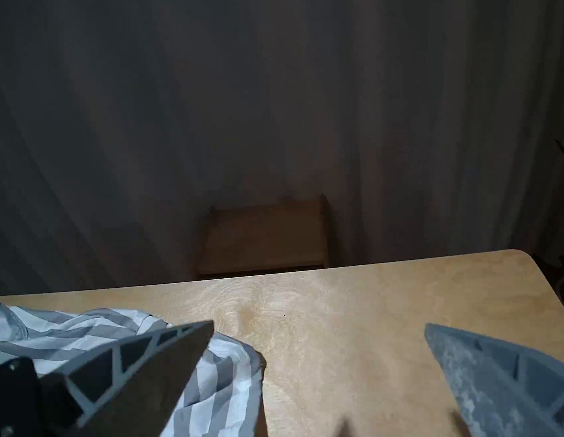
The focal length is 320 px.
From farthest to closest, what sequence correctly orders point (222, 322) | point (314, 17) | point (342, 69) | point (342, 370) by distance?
point (342, 69) → point (314, 17) → point (222, 322) → point (342, 370)

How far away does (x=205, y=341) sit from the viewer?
0.349 feet

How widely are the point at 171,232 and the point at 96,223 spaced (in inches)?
9.70

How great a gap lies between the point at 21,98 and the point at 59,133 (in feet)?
0.46

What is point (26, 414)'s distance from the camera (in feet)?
0.15

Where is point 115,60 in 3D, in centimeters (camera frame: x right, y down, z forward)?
(-41.7, -39.2, 78.1)

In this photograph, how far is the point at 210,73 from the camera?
0.80 metres

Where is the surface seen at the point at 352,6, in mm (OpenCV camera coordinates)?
(146, -463, 662)

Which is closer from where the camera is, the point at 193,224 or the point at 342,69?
the point at 342,69

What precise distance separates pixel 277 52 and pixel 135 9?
346 millimetres

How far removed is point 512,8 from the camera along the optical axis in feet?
1.96

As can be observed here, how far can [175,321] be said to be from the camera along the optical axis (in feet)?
1.11

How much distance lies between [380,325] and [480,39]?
0.73 m

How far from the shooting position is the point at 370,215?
3.315ft

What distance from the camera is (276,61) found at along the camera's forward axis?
0.77m

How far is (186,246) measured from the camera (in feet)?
3.82

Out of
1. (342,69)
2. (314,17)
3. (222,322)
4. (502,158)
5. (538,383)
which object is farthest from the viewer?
(502,158)

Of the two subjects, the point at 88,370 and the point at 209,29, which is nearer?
the point at 88,370

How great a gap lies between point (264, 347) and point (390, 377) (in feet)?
0.39

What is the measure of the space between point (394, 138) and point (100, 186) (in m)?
0.88

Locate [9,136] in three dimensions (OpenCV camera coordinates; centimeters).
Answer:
(-79.5, -24.1, 86.5)

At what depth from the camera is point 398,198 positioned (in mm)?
958

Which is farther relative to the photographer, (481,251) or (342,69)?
(481,251)
